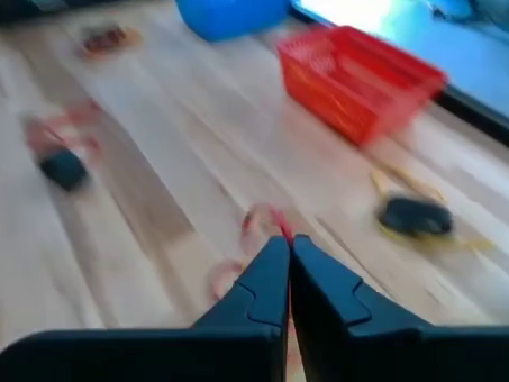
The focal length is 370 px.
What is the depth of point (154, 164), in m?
0.34
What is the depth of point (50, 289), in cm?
25.3
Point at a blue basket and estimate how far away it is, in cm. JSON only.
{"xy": [226, 12], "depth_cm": 47.9}
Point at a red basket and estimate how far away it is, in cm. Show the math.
Pixel: (358, 81)
Endpoints: (299, 35), (412, 118)
Size in the image = sqrt((412 - 299)^2 + (118 - 35)^2) = 140 px
Actual size ≈ 15.5 cm
Depth = focal length * actual size / size in the image = 370 * 15.5 / 140 = 41.0 cm
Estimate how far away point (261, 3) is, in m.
0.50
